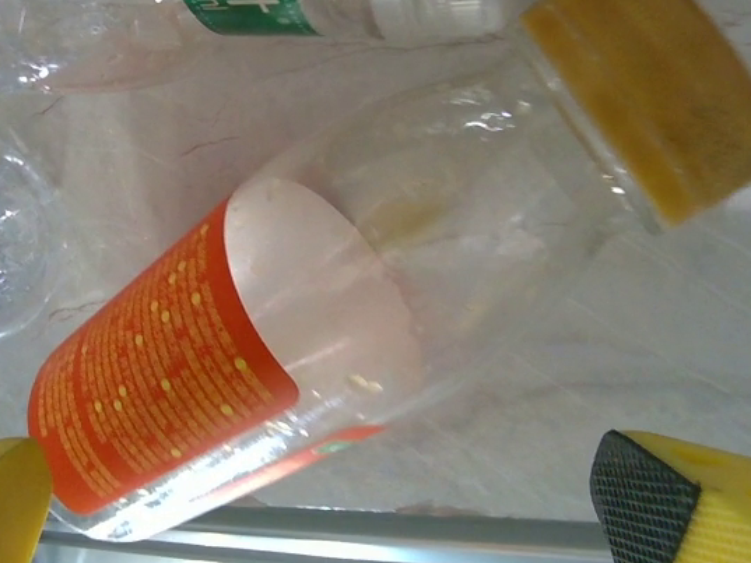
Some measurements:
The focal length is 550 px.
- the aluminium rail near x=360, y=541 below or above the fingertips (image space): below
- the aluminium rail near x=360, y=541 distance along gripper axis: 59 millimetres
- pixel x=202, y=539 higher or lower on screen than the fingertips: lower
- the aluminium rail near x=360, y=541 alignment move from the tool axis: 15 millimetres to the right and 100 millimetres down
